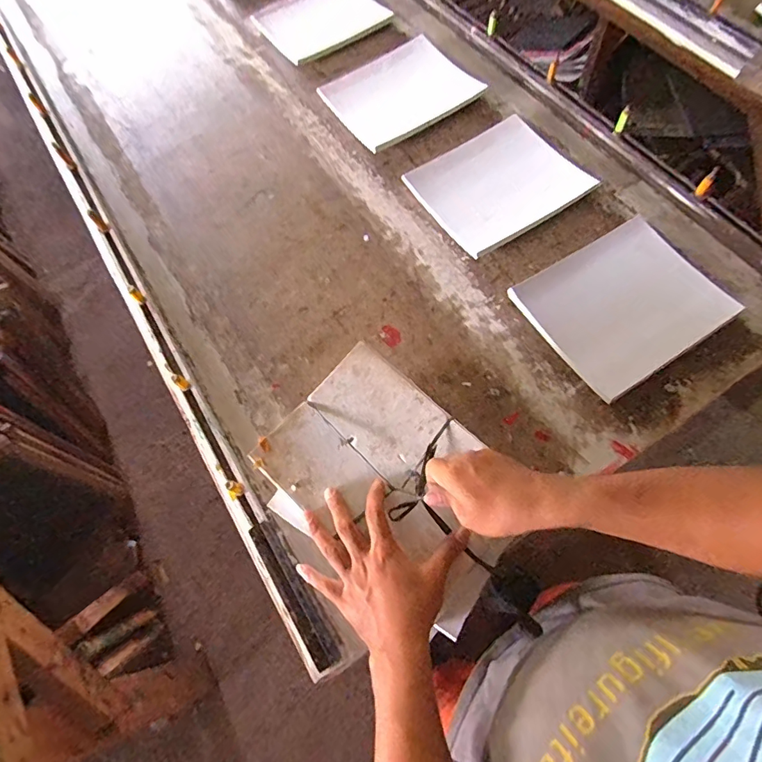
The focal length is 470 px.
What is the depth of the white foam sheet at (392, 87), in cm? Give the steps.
Endpoints: (317, 91), (487, 86)
Real span ~ 35.4 cm
Span in pixels = sqrt((487 - 317)**2 + (91 - 86)**2) = 170 px
Depth = focal length * real span / span in pixels = 470 * 35.4 / 170 = 97.9 cm
